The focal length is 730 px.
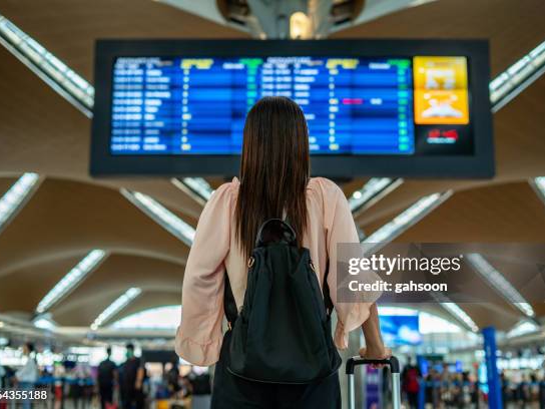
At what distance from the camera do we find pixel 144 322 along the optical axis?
221ft

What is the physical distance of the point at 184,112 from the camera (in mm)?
7672

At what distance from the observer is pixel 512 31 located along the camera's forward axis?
59.5 feet

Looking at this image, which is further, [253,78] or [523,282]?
[253,78]

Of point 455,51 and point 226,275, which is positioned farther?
point 455,51

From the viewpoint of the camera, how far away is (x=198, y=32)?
18696 mm

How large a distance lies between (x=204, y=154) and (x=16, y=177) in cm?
2317

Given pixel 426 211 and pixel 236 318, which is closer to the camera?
pixel 236 318

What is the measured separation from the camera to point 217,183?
79.7 feet

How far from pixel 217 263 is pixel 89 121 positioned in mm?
19999

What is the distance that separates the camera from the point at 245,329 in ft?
7.12

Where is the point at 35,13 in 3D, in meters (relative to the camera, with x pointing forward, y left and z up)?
(17.45, 5.60, 4.51)

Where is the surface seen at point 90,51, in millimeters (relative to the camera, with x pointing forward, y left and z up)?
(18965, 4678, 3931)

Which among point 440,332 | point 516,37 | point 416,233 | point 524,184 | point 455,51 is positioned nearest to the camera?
point 455,51

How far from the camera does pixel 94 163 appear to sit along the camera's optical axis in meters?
7.44

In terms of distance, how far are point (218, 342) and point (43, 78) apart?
61.2 ft

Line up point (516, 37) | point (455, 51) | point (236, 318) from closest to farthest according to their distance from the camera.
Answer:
point (236, 318), point (455, 51), point (516, 37)

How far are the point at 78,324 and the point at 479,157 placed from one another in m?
59.4

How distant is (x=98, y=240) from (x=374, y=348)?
118 ft

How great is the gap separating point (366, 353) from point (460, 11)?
1641cm

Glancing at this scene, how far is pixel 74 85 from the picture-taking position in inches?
785

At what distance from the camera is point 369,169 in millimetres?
7317

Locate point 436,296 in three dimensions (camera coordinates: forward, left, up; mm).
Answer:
(3054, -683, -382)
